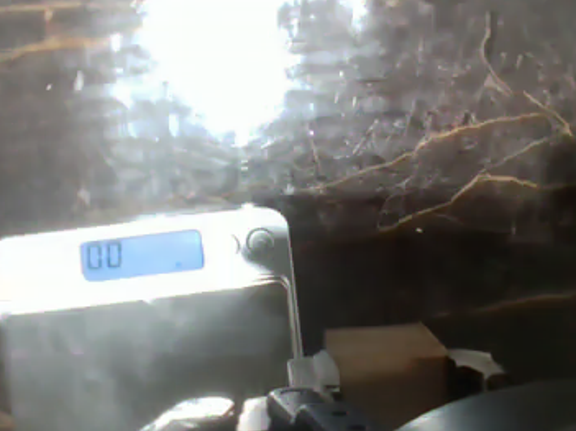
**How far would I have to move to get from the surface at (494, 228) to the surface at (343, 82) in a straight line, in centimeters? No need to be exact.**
8 cm

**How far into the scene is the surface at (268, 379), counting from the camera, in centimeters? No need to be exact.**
27 cm

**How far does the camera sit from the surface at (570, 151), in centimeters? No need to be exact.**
27 cm

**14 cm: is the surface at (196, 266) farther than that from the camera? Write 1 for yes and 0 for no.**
1

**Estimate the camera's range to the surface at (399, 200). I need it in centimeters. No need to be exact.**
27 cm

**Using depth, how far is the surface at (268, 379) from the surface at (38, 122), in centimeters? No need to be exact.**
12 cm

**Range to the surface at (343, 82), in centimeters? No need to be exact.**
27 cm

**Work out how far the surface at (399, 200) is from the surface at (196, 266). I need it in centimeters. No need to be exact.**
8 cm

